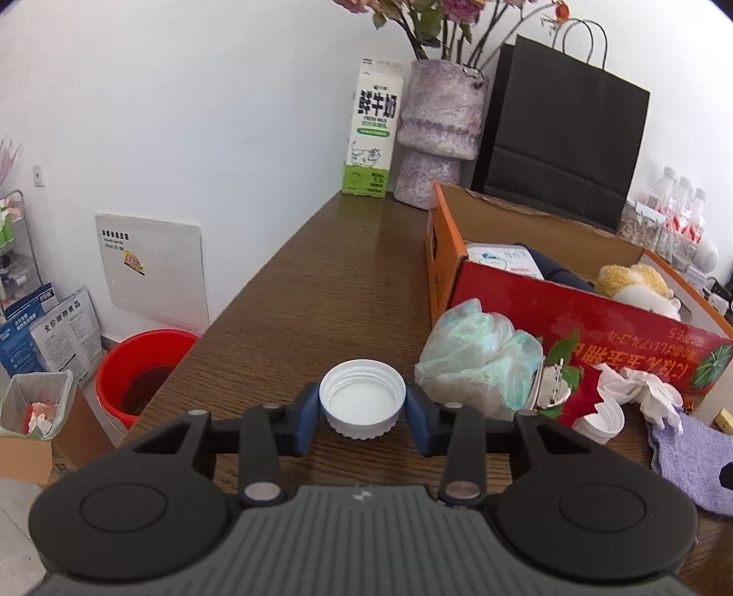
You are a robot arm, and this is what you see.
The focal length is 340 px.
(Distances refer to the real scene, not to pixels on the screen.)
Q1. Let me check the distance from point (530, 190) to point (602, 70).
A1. Roughly 26.1 cm.

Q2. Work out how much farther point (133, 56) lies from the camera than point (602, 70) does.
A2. 16.9 cm.

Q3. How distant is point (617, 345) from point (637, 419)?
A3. Estimated: 6.2 cm.

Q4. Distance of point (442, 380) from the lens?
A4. Its depth is about 15.6 cm.

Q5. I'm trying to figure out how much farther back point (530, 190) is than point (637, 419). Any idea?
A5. Point (530, 190) sits 28.4 cm further back.

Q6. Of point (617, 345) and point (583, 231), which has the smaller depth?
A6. Point (617, 345) sits closer.

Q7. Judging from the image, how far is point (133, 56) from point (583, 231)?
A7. roughly 99.6 cm

